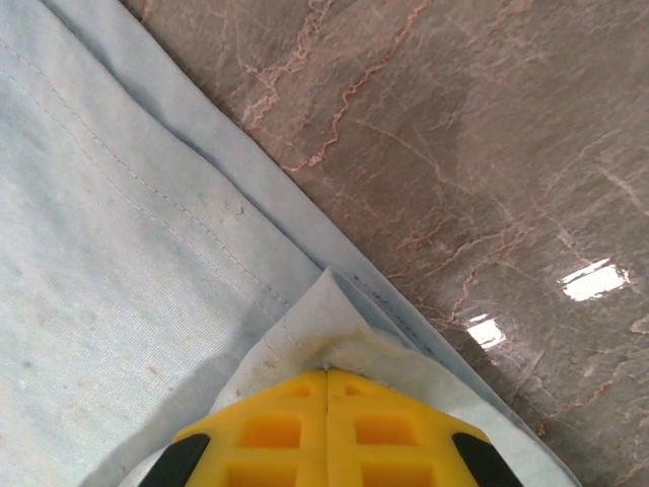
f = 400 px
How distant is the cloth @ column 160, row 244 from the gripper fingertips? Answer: Estimated at 5.7 cm.
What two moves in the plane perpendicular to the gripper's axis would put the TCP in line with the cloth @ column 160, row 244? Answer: Shift 4.5 cm to the left and 2.6 cm up.
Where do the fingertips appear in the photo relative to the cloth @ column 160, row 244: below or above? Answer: In the photo, the fingertips are below the cloth @ column 160, row 244.
